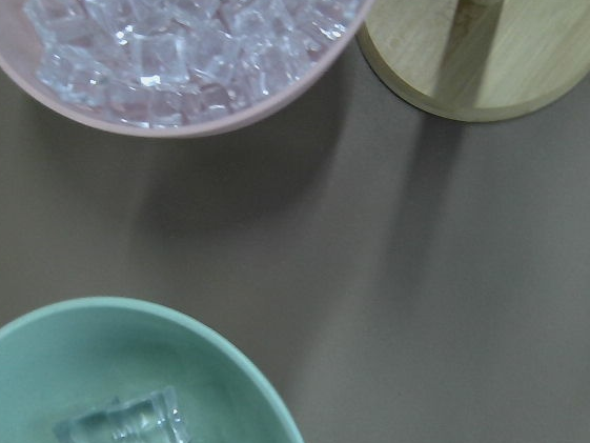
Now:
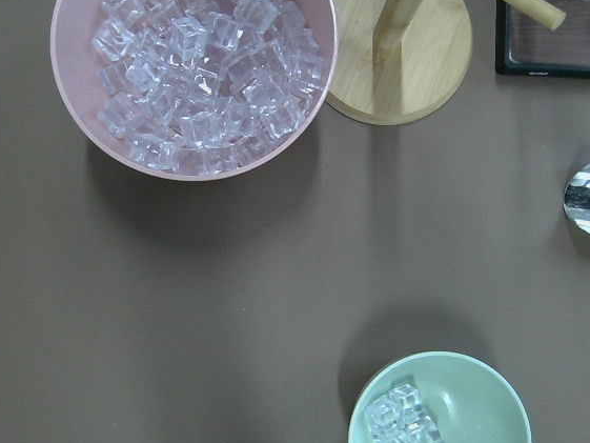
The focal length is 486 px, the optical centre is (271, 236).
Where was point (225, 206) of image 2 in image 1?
[193, 179]
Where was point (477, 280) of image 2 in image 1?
[521, 375]
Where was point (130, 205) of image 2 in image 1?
[71, 147]
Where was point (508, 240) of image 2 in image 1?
[584, 331]
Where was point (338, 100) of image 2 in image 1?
[385, 65]
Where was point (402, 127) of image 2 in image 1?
[471, 127]
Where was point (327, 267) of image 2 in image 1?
[309, 299]
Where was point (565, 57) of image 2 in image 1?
out of view
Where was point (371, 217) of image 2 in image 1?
[391, 245]
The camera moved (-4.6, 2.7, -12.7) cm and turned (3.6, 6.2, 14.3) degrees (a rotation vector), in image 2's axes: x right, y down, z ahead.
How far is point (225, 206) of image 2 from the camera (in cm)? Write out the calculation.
In image 1: (193, 179)
Lens distortion: small
Without the rotation = (193, 179) rotated by (-3.6, -6.2, -14.3) degrees = (131, 236)
Parallax in x = 131 - 225 = -94 px
Pixels from centre = 131 - 271 = -140 px
Depth = (focal length * move right - pixels from centre * move ahead) / parallax = (486 * (-4.6) - (-140) * (-12.7)) / (-94) = (-2235.6 - 1778) / (-94) = -4013.6 / (-94) = 42.7 cm
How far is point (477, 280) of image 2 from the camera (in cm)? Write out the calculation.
In image 1: (521, 375)
Lens distortion: small
Without the rotation = (521, 375) rotated by (-3.6, -6.2, -14.3) degrees = (490, 342)
Parallax in y = 342 - 280 = 62 px
Pixels from centre = 342 - 236 = 106 px
Depth = (focal length * move down - pixels from centre * move ahead) / parallax = (486 * 2.7 - 106 * (-12.7)) / 62 = (1312.2 - (-1346.2)) / 62 = 2658.4 / 62 = 42.9 cm
